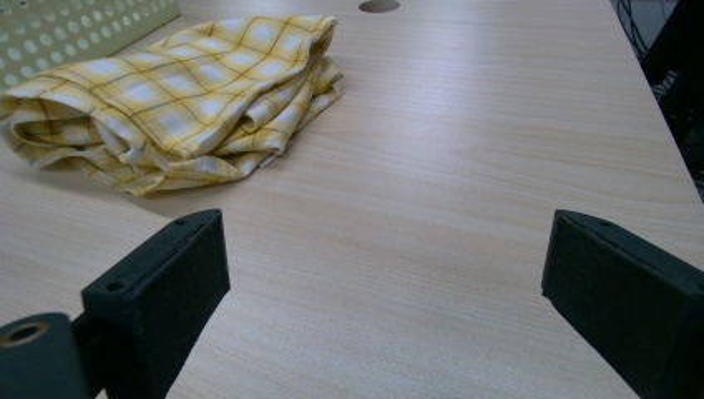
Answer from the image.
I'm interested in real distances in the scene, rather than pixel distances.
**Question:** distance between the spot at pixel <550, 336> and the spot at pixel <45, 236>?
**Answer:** 10.3 in

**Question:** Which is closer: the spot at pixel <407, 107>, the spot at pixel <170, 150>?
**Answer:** The spot at pixel <170, 150>

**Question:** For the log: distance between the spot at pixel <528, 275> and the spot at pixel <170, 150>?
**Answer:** 7.8 in

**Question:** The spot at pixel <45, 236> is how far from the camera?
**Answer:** 8.0 in

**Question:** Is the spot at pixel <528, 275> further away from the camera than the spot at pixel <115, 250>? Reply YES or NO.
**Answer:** NO

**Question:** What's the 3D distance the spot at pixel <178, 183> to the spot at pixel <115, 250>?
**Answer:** 1.9 in

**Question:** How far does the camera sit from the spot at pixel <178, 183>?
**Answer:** 8.3 in

